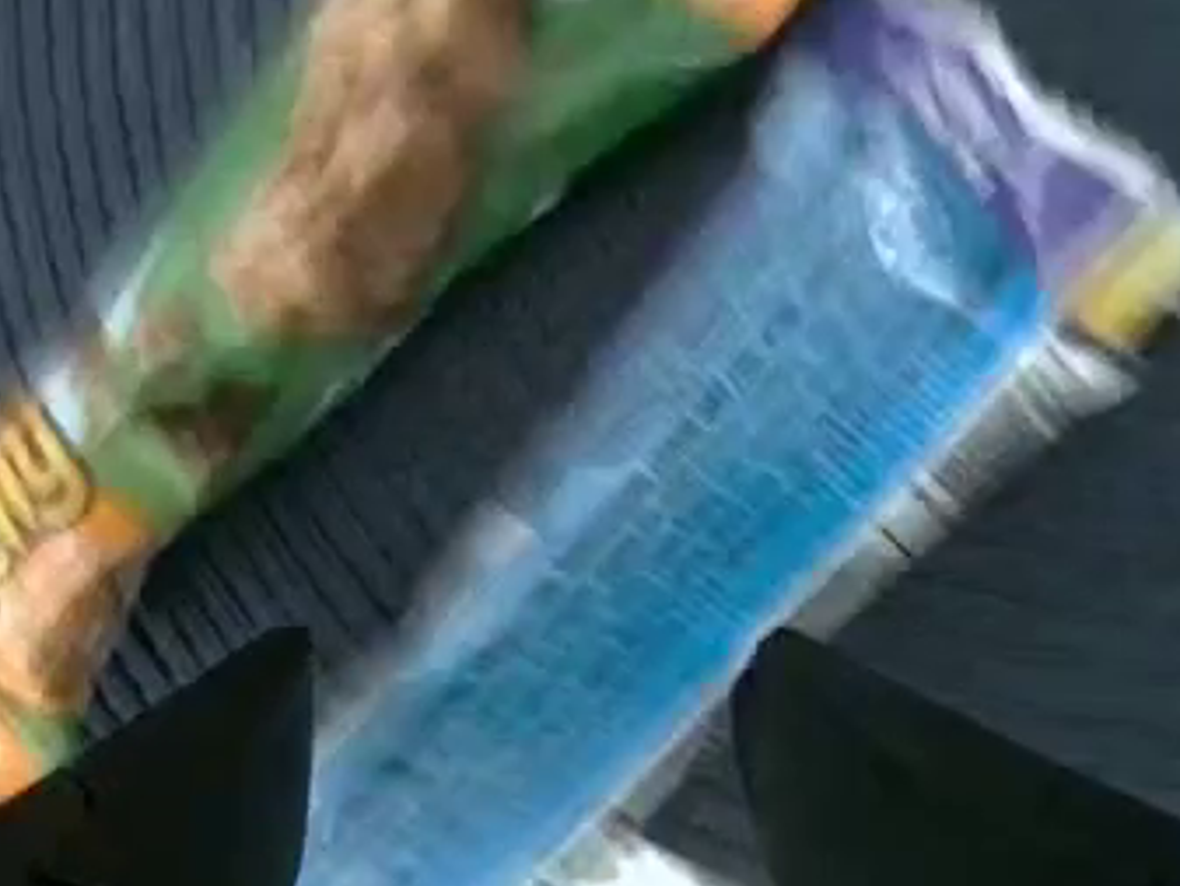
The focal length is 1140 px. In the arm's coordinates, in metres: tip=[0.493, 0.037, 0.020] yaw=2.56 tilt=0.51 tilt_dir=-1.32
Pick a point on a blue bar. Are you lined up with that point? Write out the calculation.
Blue bar: at (705, 600)
Going straight down, the gripper lands at: (567, 663)
Offset right in the picture ~ 0.014 m
Offset up in the picture ~ 0.007 m
Picture right, in the arm's axes = (cos(yaw), sin(yaw)) = (cos(2.56), sin(2.56)) = (-0.836, 0.549)
Picture up, in the arm's axes = (-sin(yaw), cos(yaw)) = (-0.549, -0.836)
Move = offset right * picture right + offset up * picture up = 0.014 * (-0.836, 0.549) + 0.007 * (-0.549, -0.836) = (-0.016, 0.002) m
Goal = tip + move = (0.493, 0.037) + (-0.016, 0.002) = (0.477, 0.039) m
Distance to move = sqrt((-0.016)**2 + 0.002**2) = 0.016 m
Lined up (within 0.02 m)? 0.016 < 0.02, so yes
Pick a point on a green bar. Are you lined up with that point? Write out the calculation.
Green bar: at (316, 285)
Going straight down, the gripper lands at: (567, 663)
Offset right in the picture ~ -0.024 m
Offset up in the picture ~ 0.040 m
Picture right, in the arm's axes = (cos(yaw), sin(yaw)) = (cos(2.56), sin(2.56)) = (-0.836, 0.549)
Picture up, in the arm's axes = (-sin(yaw), cos(yaw)) = (-0.549, -0.836)
Move = offset right * picture right + offset up * picture up = -0.024 * (-0.836, 0.549) + 0.040 * (-0.549, -0.836) = (-0.002, -0.047) m
Goal = tip + move = (0.493, 0.037) + (-0.002, -0.047) = (0.491, -0.010) m
Distance to move = sqrt((-0.002)**2 + (-0.047)**2) = 0.047 m
Lined up (within 0.02 m)? 0.047 >= 0.02, so no
